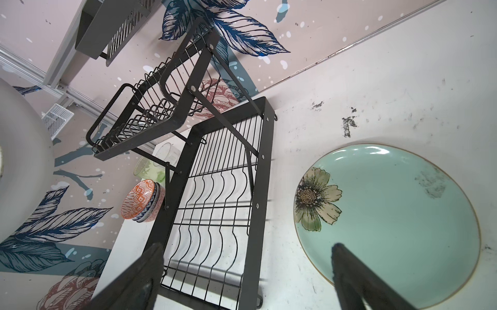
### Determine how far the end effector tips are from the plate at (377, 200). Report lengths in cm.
The fingertips are 24.0 cm from the plate at (377, 200).

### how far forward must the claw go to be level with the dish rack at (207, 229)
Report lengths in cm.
Still 22.1 cm.

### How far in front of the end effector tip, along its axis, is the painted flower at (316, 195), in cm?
Still 17.0 cm.

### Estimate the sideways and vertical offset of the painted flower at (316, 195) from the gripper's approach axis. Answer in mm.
To line the gripper up with the painted flower at (316, 195) in its own frame, it should move 119 mm right and 106 mm down.

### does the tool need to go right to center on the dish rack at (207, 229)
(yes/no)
No.

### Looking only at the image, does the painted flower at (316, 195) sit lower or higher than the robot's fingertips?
In the image, the painted flower at (316, 195) appears higher than the robot's fingertips.

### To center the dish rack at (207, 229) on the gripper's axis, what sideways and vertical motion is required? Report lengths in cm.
The sideways and vertical offset from the gripper's axis to the dish rack at (207, 229) is 8.8 cm left and 24.1 cm down.

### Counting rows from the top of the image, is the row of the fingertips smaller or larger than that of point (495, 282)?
The row number is smaller for the fingertips.

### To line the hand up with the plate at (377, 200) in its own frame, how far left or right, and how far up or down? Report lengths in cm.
The in-plane displacement from the gripper axis to the plate at (377, 200) amounts to 18.6 cm right and 8.2 cm down.

